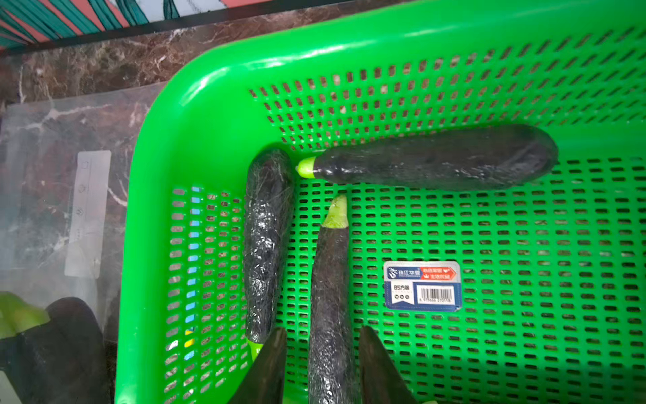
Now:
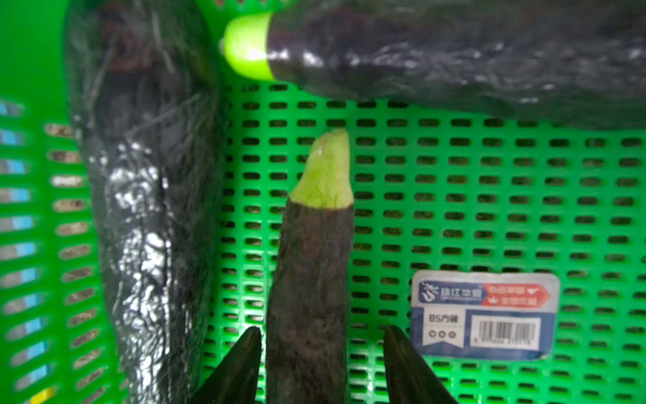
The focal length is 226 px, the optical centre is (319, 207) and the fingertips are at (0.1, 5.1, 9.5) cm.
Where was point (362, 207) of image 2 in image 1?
[356, 230]
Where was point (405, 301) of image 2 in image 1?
[381, 278]
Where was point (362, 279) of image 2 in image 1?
[358, 267]
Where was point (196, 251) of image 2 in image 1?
[281, 248]
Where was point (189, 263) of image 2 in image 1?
[279, 252]
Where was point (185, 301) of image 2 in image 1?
[276, 271]
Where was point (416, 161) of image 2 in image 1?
[380, 207]
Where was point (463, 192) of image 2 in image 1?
[404, 221]
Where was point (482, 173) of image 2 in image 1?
[412, 211]
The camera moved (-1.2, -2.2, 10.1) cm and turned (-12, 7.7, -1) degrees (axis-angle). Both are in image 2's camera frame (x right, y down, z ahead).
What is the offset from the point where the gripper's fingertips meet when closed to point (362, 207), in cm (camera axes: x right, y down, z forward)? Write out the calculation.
In image 1: (356, 230)
Lens distortion: small
Corrected for the turn = (356, 230) rotated by (12, -7.7, 1) degrees = (325, 183)
Parallax in x = 325 - 362 = -37 px
Pixels from centre = 325 - 319 = 6 px
Depth = (focal length * move right - pixels from centre * move ahead) / parallax = (226 * (-1.2) - 6 * 10.1) / (-37) = (-271.2 - 60.6) / (-37) = -331.8 / (-37) = 9.0 cm
Right of the camera = (x - centre x) * depth / focal length = (362 - 319) * 9.0 / 226 = 1.7 cm
Down from the camera = (y - centre y) * depth / focal length = (207 - 207) * 9.0 / 226 = 0.0 cm
From the fingertips = (right, down, depth) - fingertips = (1.7, 0.0, 9.0) - (0.1, 5.1, 9.5) = (1.6, -5.1, -0.5) cm
Would closing now pinch that exact spot? no
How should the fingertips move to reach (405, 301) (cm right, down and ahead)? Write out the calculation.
In image 1: (381, 278)
Lens distortion: small
Corrected for the turn = (381, 278) rotated by (12, -7.7, 1) degrees = (347, 228)
Parallax in y = 228 - 301 = -73 px
Pixels from centre = 228 - 207 = 21 px
Depth = (focal length * move down - pixels from centre * move ahead) / parallax = (226 * (-2.2) - 21 * 10.1) / (-73) = (-497.2 - 212.1) / (-73) = -709.3 / (-73) = 9.7 cm
Right of the camera ≈ 3.7 cm
Down from the camera ≈ 3.8 cm
From the fingertips = (right, down, depth) - fingertips = (3.7, 3.8, 9.7) - (0.1, 5.1, 9.5) = (3.6, -1.3, 0.2) cm
Would closing now pinch that exact spot? maybe
